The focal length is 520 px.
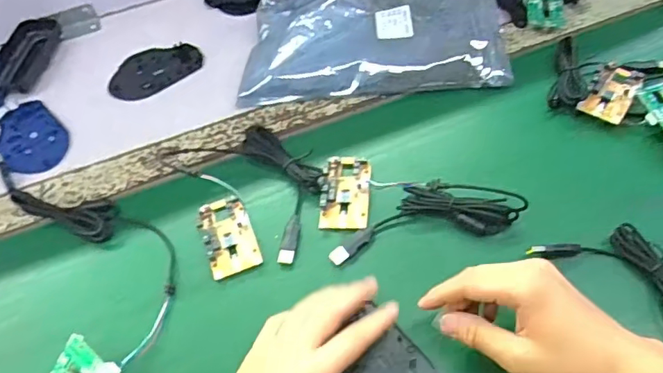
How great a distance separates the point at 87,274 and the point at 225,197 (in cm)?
14.1

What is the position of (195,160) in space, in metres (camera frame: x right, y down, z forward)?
(-0.142, -0.027, 0.547)

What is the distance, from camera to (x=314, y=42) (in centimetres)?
60.6

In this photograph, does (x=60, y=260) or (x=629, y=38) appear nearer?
(x=60, y=260)

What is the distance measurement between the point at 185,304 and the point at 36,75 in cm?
37.8

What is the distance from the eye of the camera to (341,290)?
1.357ft

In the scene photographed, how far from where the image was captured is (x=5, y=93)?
625 mm

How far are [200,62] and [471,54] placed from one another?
320mm

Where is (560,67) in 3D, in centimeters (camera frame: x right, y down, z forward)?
(25.6, -13.3, 57.1)

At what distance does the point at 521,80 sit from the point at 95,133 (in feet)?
1.557

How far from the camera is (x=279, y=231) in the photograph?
1.604 ft

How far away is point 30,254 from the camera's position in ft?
1.645

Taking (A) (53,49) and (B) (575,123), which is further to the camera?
(A) (53,49)

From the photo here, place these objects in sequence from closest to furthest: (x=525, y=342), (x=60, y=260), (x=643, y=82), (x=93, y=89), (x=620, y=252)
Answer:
(x=525, y=342)
(x=620, y=252)
(x=60, y=260)
(x=643, y=82)
(x=93, y=89)

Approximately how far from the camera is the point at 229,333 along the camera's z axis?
1.469 ft

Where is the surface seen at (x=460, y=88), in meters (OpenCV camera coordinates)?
(0.144, -0.110, 0.576)

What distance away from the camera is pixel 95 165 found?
0.556 metres

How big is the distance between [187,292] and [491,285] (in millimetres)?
266

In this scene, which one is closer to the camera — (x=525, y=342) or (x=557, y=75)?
(x=525, y=342)

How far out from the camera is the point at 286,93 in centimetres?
58.8

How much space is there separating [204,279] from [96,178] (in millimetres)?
174

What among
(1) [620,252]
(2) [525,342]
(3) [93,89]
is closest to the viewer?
(2) [525,342]

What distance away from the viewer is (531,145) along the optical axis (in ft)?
1.774
